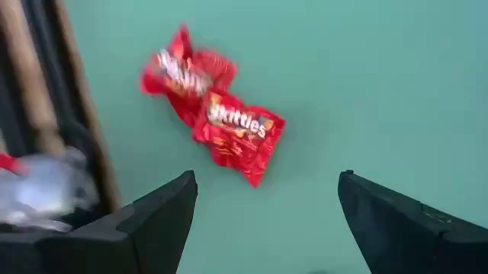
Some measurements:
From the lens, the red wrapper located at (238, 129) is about two hundred twenty-four millimetres away.
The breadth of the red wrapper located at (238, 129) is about seventy-five millimetres.
